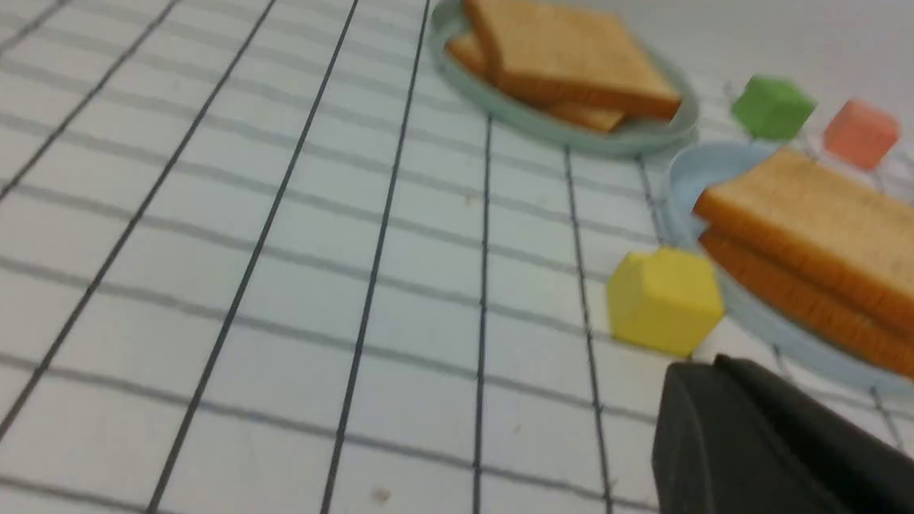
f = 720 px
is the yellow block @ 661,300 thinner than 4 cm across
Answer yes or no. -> No.
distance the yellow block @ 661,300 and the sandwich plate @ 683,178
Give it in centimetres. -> It comes to 15.4 cm.
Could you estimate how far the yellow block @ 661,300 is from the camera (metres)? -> That's 0.296 m.
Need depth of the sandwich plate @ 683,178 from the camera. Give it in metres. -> Around 0.426 m.
